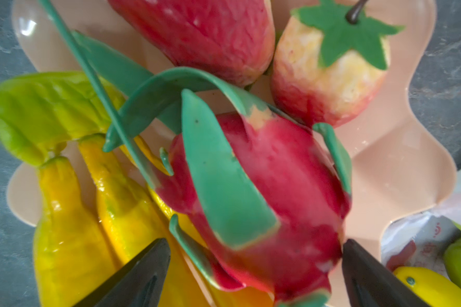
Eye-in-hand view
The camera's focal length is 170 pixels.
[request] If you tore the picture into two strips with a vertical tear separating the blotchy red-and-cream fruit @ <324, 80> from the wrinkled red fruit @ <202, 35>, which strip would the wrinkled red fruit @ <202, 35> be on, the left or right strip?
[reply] left
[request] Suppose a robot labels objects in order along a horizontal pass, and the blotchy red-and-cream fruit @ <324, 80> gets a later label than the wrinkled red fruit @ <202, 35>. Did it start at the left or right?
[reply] left
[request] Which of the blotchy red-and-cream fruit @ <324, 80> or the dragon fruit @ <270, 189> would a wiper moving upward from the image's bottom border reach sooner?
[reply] the dragon fruit
